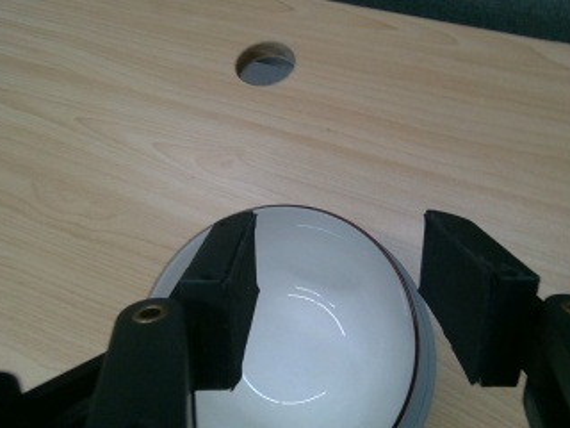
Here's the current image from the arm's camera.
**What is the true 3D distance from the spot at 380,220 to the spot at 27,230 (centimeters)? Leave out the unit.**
24.5

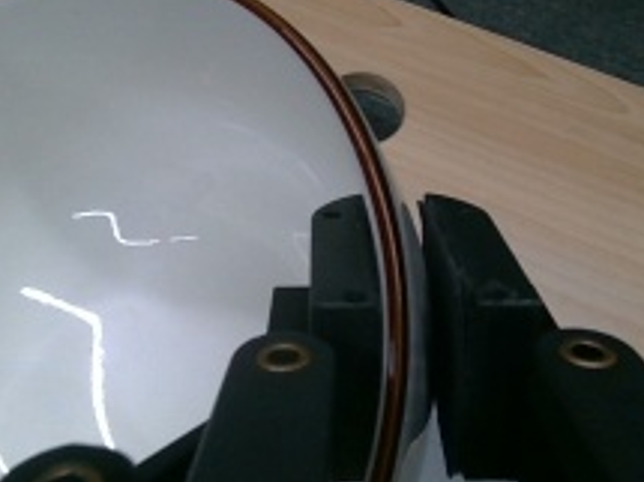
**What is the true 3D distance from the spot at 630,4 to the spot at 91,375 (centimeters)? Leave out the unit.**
126.8

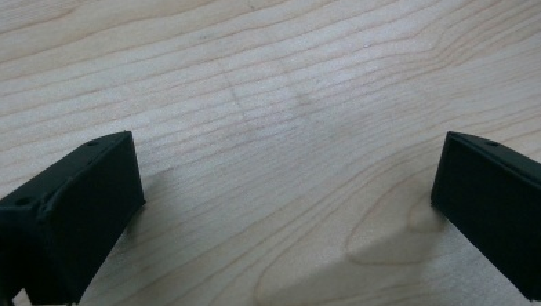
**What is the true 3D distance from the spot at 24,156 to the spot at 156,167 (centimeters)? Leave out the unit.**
5.1

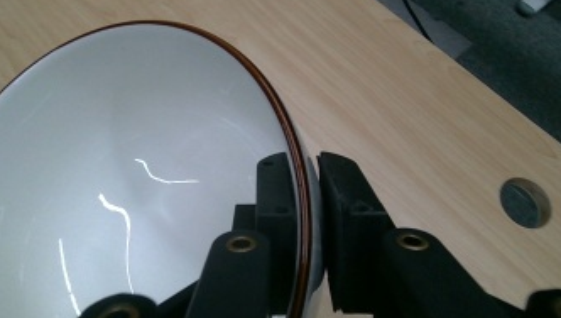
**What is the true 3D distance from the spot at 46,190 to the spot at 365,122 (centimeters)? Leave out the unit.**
28.2

